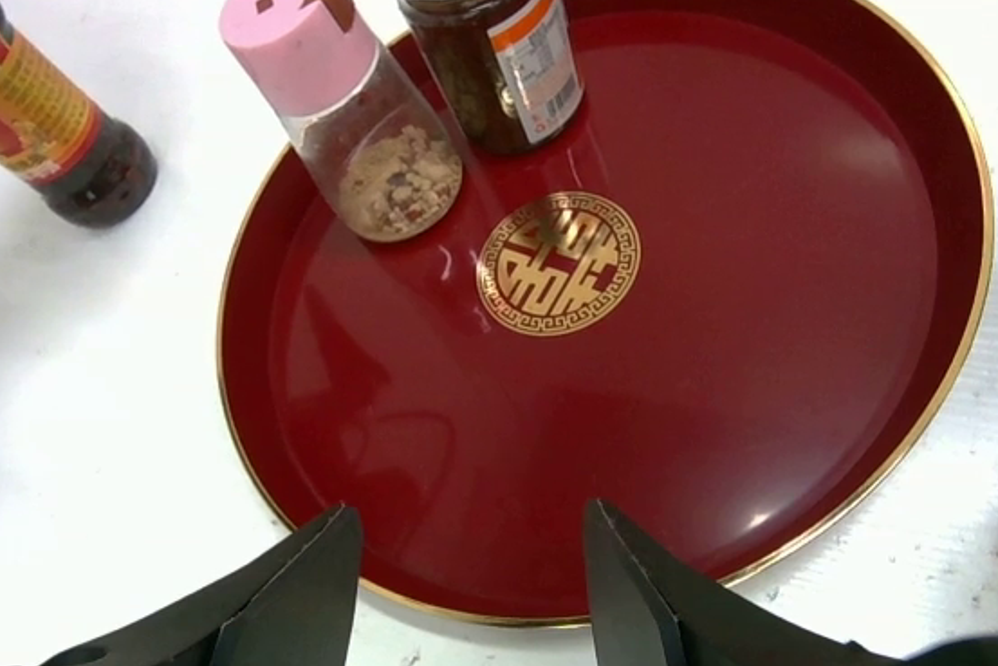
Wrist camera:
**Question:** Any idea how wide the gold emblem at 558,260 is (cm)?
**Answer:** Roughly 7.0 cm.

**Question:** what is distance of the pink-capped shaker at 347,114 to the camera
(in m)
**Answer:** Somewhere near 0.272 m.

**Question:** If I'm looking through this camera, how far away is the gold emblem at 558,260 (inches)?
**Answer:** 11.7 in or so.

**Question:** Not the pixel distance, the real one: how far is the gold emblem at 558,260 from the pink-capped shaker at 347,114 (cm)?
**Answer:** Around 10.1 cm, point to point.

